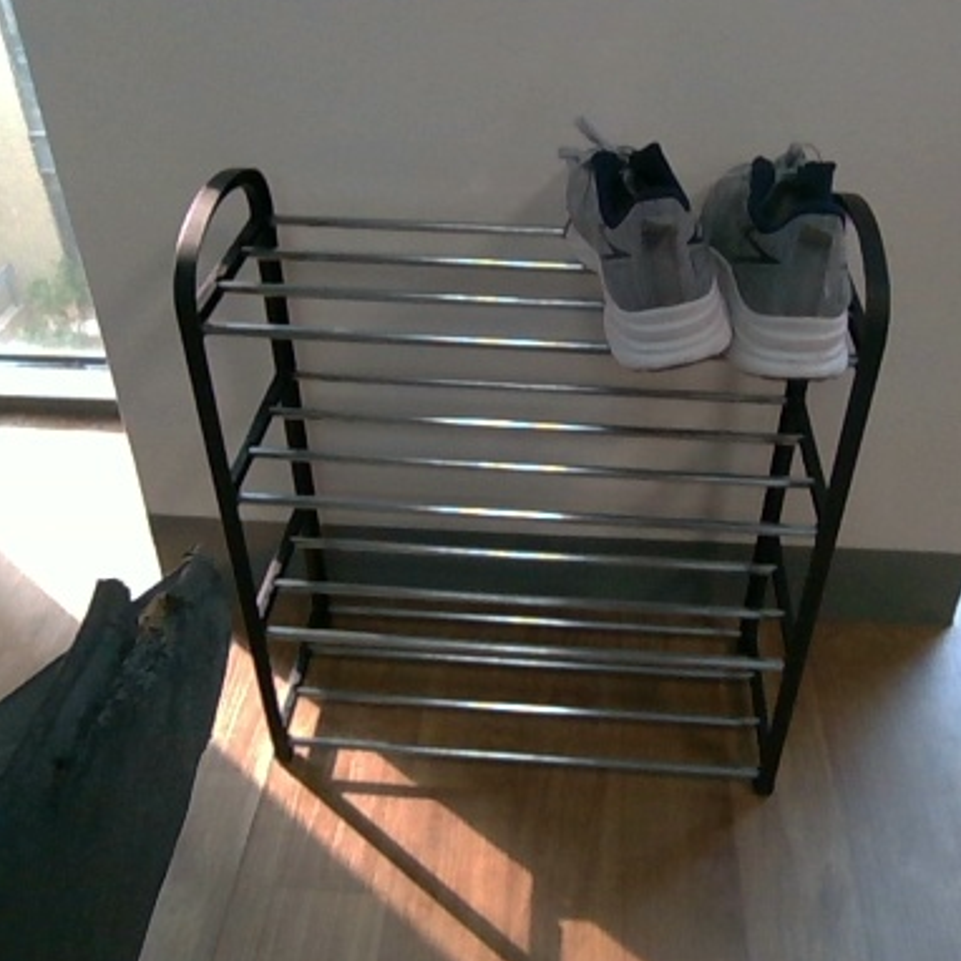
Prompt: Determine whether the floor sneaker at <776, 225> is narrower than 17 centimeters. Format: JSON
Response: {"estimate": true}

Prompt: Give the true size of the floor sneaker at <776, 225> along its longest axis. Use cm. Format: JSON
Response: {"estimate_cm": 14.6}

